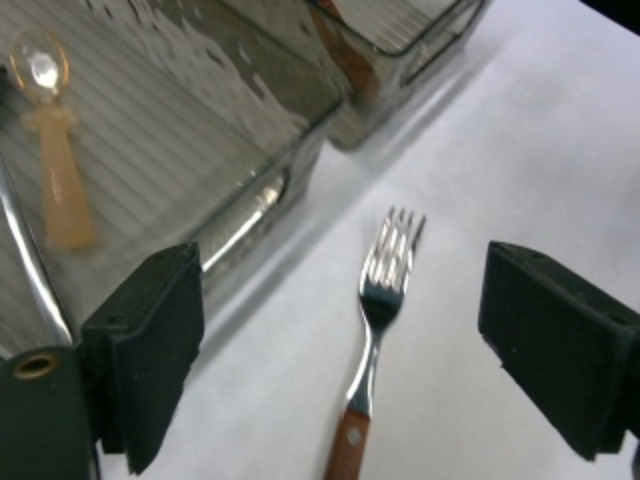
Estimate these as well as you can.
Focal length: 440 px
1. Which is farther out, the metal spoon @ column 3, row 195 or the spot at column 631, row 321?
metal spoon @ column 3, row 195
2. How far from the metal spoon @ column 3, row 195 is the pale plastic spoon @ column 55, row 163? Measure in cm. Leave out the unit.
3.0
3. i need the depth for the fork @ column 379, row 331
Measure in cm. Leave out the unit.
21.9
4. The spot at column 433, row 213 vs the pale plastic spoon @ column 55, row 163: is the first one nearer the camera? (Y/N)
N
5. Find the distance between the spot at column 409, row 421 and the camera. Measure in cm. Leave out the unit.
20.4
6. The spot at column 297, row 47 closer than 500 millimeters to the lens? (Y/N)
Y
